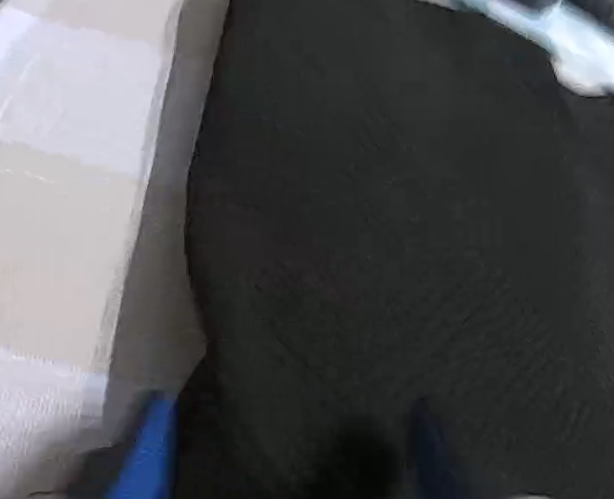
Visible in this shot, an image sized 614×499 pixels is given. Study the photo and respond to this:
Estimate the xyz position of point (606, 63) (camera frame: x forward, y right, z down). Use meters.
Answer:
(0.950, 0.631, -0.395)

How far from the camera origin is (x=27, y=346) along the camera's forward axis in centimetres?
14.1

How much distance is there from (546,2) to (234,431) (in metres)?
1.010

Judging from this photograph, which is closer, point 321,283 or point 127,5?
point 321,283

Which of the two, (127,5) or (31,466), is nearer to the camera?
(31,466)

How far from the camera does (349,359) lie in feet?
0.532

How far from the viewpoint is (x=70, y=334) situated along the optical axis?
5.88 inches

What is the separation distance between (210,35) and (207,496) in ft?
0.714

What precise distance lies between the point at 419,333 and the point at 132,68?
0.165 m

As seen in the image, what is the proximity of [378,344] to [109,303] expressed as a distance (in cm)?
8.7

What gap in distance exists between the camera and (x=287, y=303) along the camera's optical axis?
16.6 cm

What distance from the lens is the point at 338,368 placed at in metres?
0.159

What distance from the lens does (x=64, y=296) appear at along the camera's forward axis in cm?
15.5

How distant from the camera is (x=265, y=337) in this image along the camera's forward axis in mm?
156

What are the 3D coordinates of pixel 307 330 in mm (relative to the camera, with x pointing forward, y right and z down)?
(163, 0, 25)

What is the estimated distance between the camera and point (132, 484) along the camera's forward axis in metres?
0.089

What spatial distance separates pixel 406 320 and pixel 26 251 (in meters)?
0.129

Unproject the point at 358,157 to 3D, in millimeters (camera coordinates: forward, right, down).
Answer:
(215, 21, -38)

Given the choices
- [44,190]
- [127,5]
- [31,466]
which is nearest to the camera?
[31,466]

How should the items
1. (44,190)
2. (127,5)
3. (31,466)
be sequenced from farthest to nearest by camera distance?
1. (127,5)
2. (44,190)
3. (31,466)

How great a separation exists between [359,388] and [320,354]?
0.016 m

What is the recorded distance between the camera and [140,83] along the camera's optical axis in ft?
0.713
